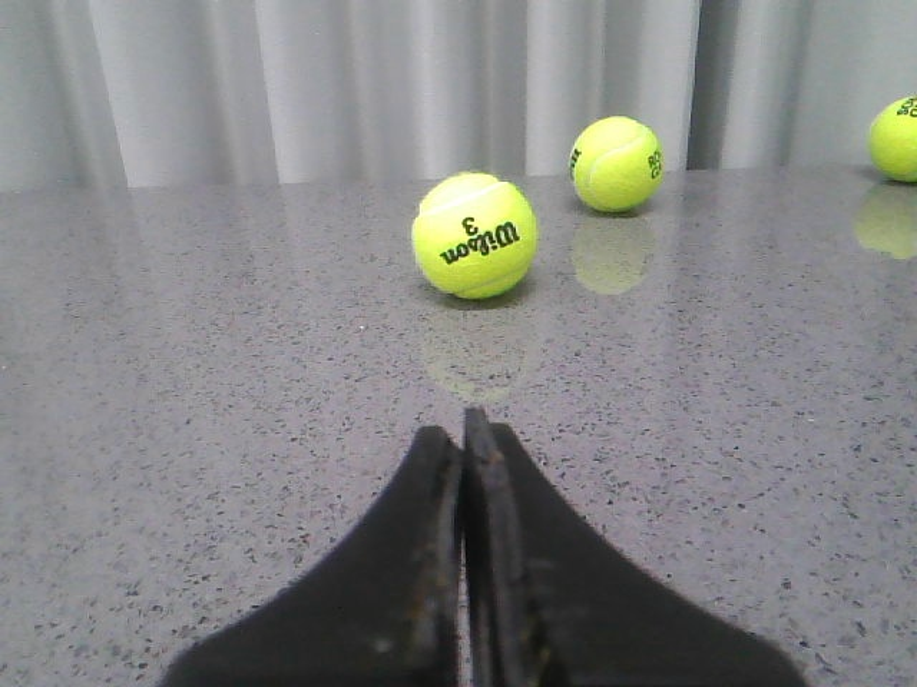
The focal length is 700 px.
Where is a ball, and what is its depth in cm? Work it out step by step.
Pixel: (476, 225)
Endpoints: (417, 215), (533, 256)
Apparent size = sqrt((533 - 417)^2 + (256 - 215)^2) = 123 px
Physical size ≈ 6.5 cm
Depth = focal length * physical size / apparent size = 700 * 6.5 / 123 = 37.0 cm
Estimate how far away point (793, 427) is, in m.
0.264
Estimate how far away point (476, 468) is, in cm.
10.3
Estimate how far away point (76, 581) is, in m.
0.210
